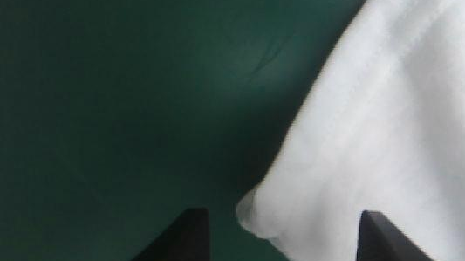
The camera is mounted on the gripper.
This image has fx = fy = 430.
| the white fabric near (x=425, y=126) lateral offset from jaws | Right 4.4 cm |
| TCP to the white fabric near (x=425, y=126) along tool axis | 2.3 cm |
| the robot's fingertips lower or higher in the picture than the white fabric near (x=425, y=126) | Lower |
